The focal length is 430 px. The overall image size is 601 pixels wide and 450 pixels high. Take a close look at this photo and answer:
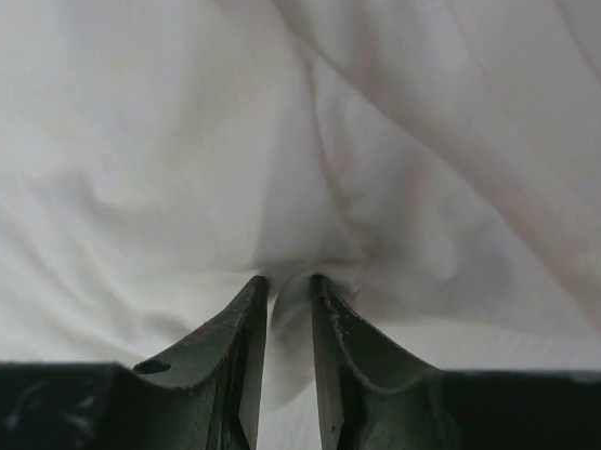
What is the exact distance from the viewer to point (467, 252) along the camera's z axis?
5.12 inches

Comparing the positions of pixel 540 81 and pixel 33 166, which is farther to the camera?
pixel 33 166

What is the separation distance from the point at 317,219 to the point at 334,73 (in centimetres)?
4.3

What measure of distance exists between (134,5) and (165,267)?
86mm

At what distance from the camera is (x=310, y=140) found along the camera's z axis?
12.3cm

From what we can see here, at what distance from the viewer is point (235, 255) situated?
0.146m

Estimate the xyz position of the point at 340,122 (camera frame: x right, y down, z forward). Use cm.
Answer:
(1.1, -2.9, 12.1)

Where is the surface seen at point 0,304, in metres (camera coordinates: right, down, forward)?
(-0.128, 0.034, 0.179)

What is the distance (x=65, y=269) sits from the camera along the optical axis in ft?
0.537

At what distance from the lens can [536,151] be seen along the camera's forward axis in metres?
0.117

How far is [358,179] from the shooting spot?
126 mm

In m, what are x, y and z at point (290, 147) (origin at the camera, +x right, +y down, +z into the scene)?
(-0.003, -0.023, 0.125)

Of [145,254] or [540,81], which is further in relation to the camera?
[145,254]

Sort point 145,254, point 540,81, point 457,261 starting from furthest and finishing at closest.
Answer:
point 145,254 → point 457,261 → point 540,81

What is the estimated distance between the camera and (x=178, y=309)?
0.533 ft

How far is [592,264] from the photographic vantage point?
129 millimetres

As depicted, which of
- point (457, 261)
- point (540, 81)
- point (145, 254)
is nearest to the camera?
point (540, 81)

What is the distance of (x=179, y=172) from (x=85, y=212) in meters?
0.041

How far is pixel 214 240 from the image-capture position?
0.472ft

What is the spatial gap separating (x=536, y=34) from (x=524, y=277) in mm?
72

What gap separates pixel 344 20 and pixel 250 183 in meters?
0.054

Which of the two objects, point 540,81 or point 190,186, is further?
point 190,186

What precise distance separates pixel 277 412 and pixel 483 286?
103 millimetres
